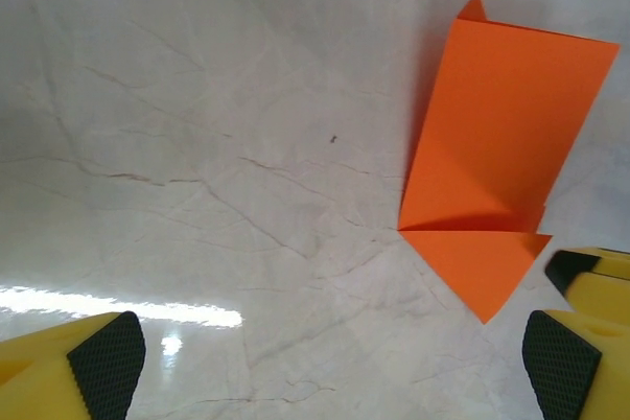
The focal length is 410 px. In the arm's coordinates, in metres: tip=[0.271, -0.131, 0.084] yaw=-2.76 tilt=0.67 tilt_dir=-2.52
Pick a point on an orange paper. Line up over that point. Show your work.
Orange paper: at (516, 88)
Where the gripper would land: (211, 232)
Offset right in the image: about 0.141 m
Offset up in the image: about 0.043 m
Image right, in the arm's axes = (cos(yaw), sin(yaw)) = (cos(-2.76), sin(-2.76)) = (-0.928, -0.372)
Image up, in the arm's axes = (-sin(yaw), cos(yaw)) = (0.372, -0.928)
Move = offset right * image right + offset up * image up = 0.141 * (-0.928, -0.372) + 0.043 * (0.372, -0.928) = (-0.115, -0.092) m
Target = tip + move = (0.271, -0.131) + (-0.115, -0.092) = (0.156, -0.223) m
Distance to move = sqrt((-0.115)^2 + (-0.092)^2) = 0.147 m
Lined up before the move (within 0.02 m)? 0.147 >= 0.02, so no
